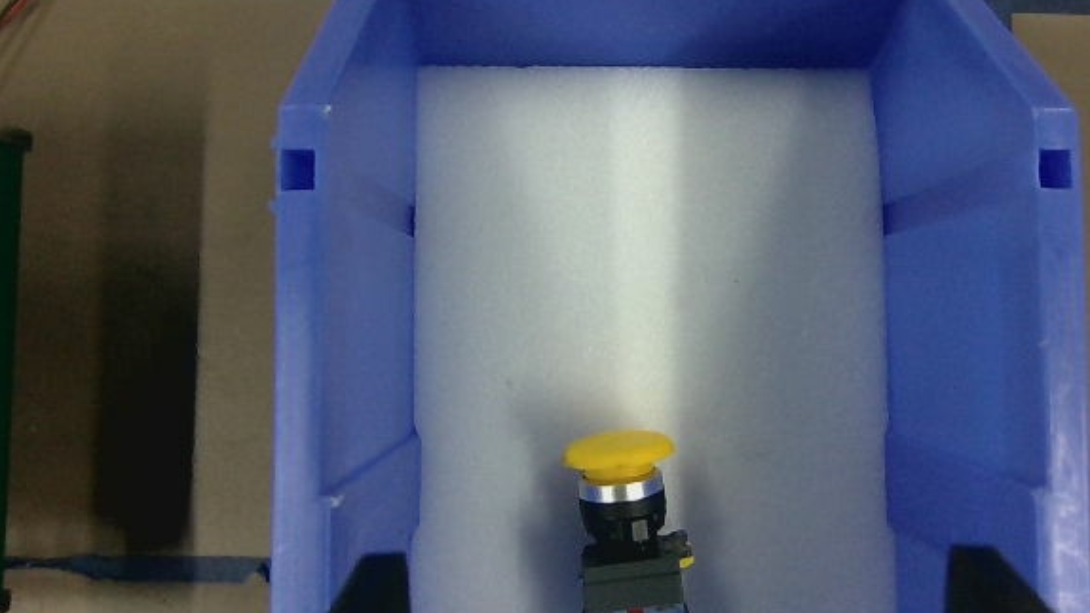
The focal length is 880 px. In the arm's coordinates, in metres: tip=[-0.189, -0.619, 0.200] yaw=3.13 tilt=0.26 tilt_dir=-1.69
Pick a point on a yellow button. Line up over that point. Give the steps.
Yellow button: at (623, 456)
Spot straight below the gripper: (635, 488)
Error right in the picture ≈ -0.003 m
Error up in the picture ≈ 0.010 m
Picture right, in the arm's axes = (cos(yaw), sin(yaw)) = (cos(3.13), sin(3.13)) = (-1.000, 0.012)
Picture up, in the arm's axes = (-sin(yaw), cos(yaw)) = (-0.012, -1.000)
Move = error right × picture right + error up × picture up = -0.003 × (-1.000, 0.012) + 0.010 × (-0.012, -1.000) = (0.003, -0.010) m
New position = tip + move = (-0.189, -0.619) + (0.003, -0.010) = (-0.186, -0.629) m
Length of the move = √(0.003² + (-0.010)²) = 0.010 m
Lined up already (within 0.02 m)? 0.010 < 0.02, so yes
